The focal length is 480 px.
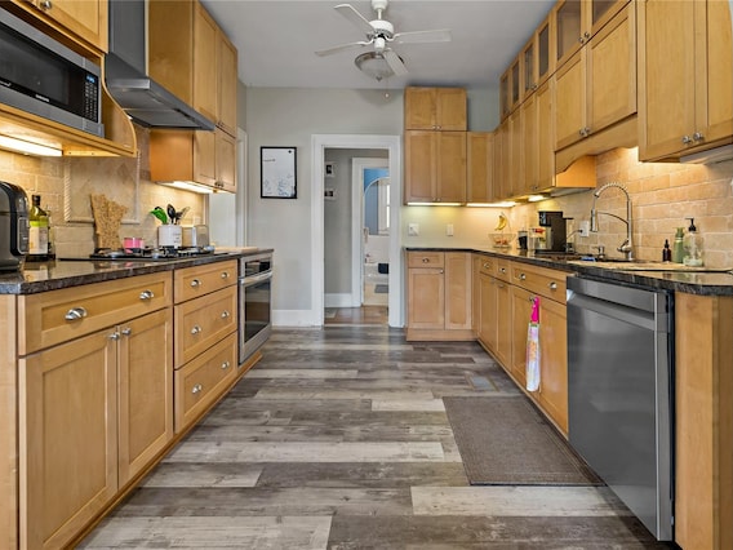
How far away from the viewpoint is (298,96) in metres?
5.36

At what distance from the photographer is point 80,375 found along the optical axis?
1.42 metres

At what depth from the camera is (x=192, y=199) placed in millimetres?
3922

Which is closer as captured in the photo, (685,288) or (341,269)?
(685,288)

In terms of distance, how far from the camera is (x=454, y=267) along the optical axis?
184 inches

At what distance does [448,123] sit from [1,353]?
15.1ft

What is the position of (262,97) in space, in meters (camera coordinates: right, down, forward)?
(-1.16, -1.97, 5.35)

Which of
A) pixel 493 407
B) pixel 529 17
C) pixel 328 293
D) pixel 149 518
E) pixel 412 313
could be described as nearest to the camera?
pixel 149 518

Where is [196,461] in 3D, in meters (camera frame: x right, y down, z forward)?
(-0.75, 0.82, 2.11)

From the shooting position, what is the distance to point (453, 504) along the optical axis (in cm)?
179

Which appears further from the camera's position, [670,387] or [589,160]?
[589,160]

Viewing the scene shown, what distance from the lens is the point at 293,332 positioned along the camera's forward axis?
5.06m

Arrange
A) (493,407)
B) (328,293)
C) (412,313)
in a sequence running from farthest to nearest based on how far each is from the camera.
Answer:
(328,293) > (412,313) > (493,407)

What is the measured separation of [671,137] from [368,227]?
810 cm

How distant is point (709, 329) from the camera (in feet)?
4.22

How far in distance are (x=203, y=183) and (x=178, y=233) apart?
612 millimetres

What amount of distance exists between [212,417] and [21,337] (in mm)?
1545

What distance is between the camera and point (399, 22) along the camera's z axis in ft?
12.1

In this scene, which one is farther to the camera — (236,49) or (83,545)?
(236,49)

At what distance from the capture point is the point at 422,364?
3809 mm

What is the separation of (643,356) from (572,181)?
2.06 meters

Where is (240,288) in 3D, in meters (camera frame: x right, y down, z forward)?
(-0.83, 0.09, 3.15)

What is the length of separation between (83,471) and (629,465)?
5.66 feet
